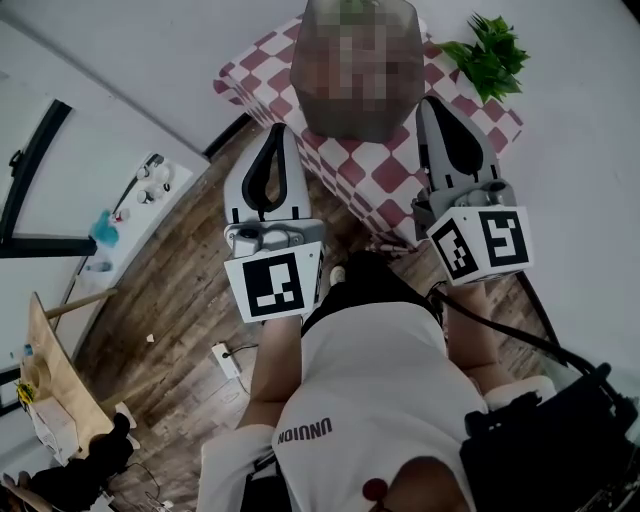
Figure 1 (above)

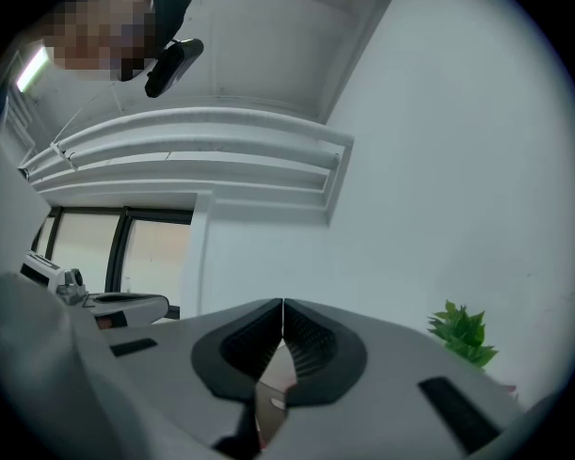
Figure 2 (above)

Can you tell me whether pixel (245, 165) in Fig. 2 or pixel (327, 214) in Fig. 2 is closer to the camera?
pixel (245, 165) in Fig. 2
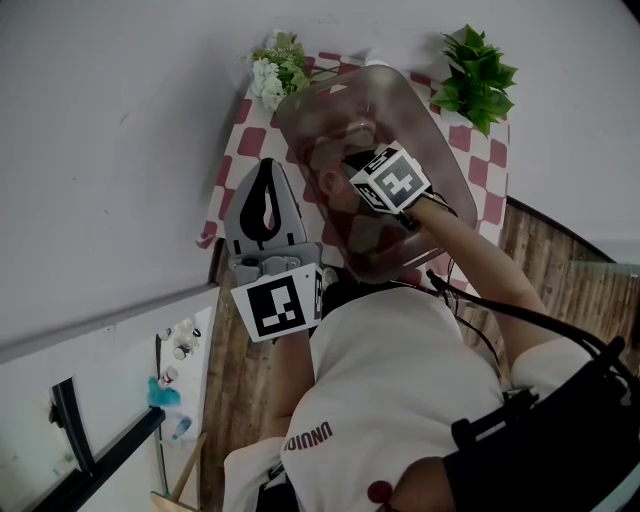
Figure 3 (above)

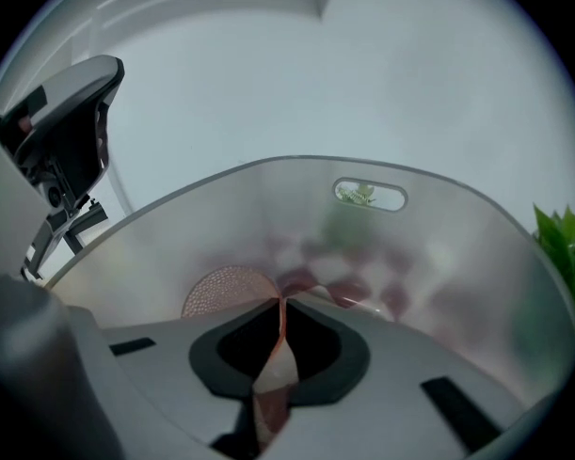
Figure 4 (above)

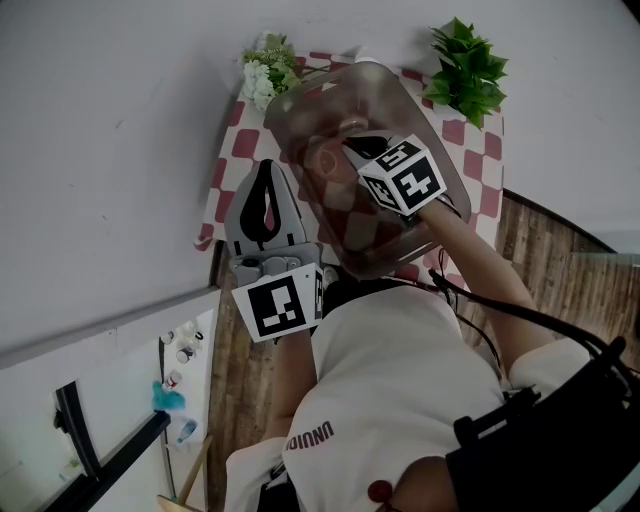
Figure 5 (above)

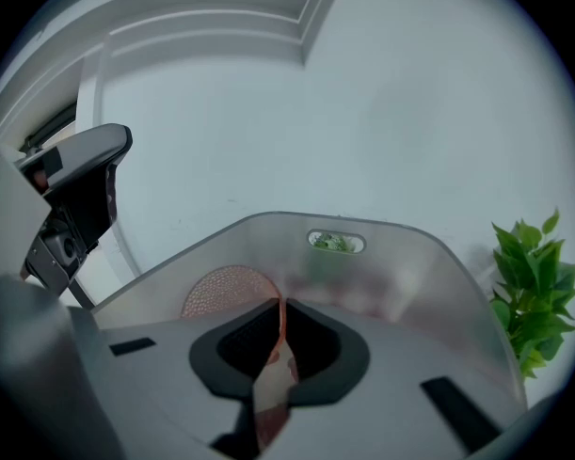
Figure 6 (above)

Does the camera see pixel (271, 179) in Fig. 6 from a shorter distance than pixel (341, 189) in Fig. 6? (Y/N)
N
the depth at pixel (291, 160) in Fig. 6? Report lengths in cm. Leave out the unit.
58.2
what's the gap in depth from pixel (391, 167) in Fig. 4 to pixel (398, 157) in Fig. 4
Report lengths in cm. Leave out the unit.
17.7
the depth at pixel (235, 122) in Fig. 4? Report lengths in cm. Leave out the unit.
42.7
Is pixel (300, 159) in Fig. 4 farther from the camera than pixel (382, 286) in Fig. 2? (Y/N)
N
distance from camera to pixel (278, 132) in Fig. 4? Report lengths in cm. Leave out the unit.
49.3
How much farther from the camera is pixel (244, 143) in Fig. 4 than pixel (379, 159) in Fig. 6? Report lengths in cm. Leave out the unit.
14.1
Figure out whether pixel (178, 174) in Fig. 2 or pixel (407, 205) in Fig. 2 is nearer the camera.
pixel (407, 205) in Fig. 2
